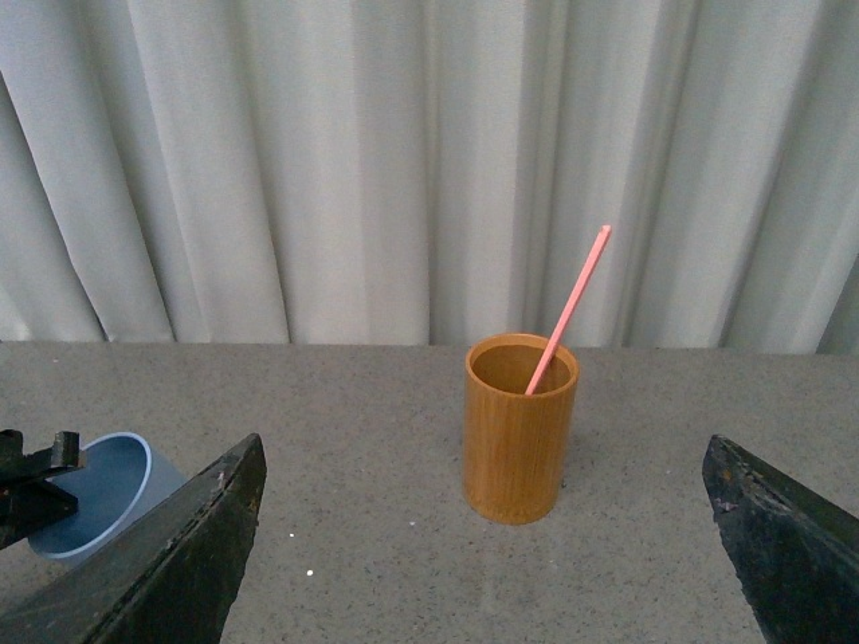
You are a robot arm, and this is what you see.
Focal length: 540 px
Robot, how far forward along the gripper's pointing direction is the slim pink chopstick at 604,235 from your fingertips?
29.6cm
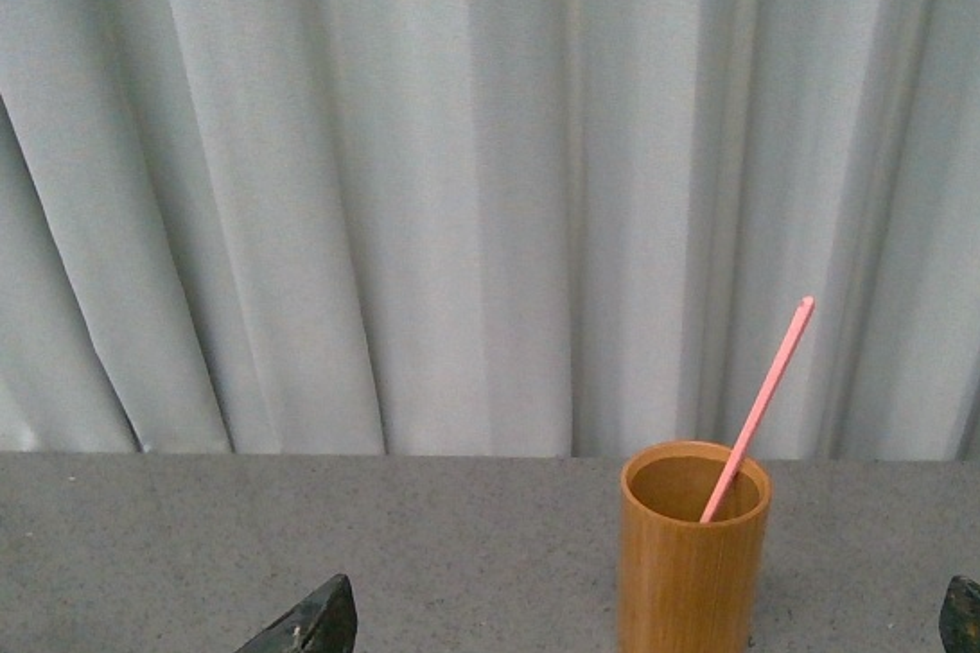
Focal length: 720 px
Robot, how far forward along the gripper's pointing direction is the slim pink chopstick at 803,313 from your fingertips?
30.0cm
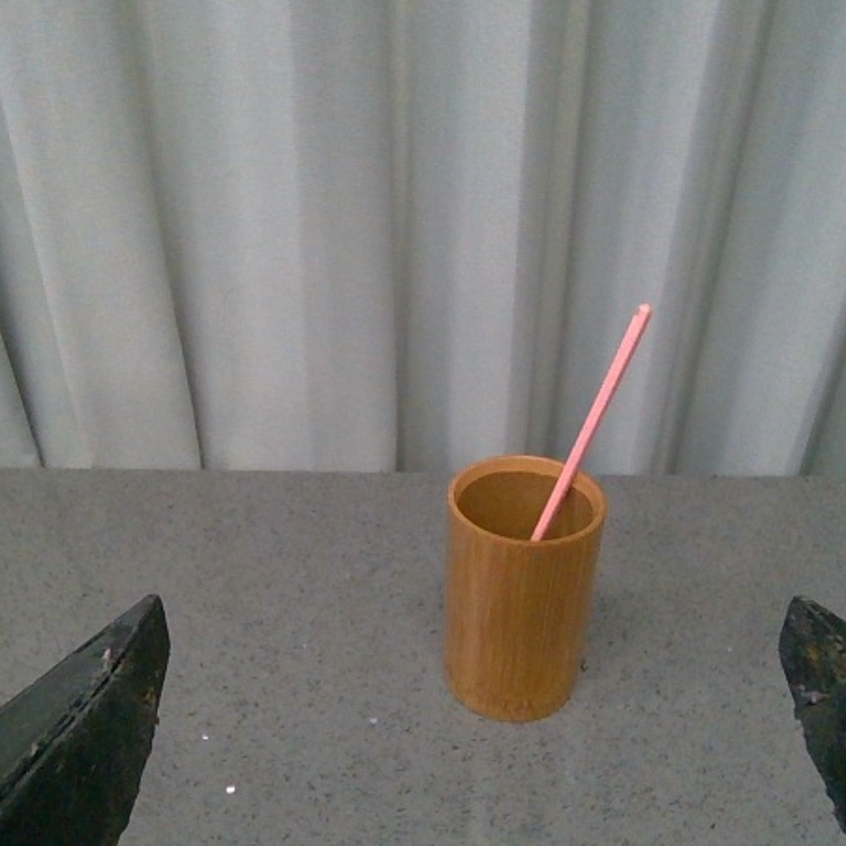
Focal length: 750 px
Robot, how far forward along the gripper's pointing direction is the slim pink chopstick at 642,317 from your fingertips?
30.1cm
